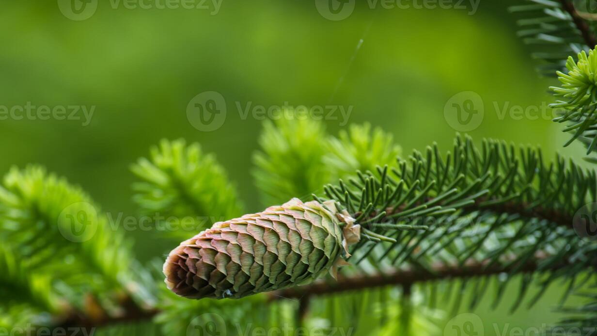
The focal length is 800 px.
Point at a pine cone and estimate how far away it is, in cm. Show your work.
Pixel: (261, 251)
Opposite edges: (166, 277), (359, 225)
Size in the image = √((359 − 166)² + (277 − 225)²) = 200 px
Real size ≈ 6.3 cm
Distance = focal length × real size / size in the image = 800 × 6.3 / 200 = 25.2 cm
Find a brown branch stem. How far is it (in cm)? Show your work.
Pixel: (327, 289)
Opposite edges: (60, 325), (566, 264)
Size in the image = √((566 − 60)² + (325 − 264)²) = 510 px
Real size ≈ 21.4 cm
Distance = focal length × real size / size in the image = 800 × 21.4 / 510 = 33.6 cm
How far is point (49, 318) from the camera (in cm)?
36.0
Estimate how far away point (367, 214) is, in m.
0.27
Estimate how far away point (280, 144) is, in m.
0.34
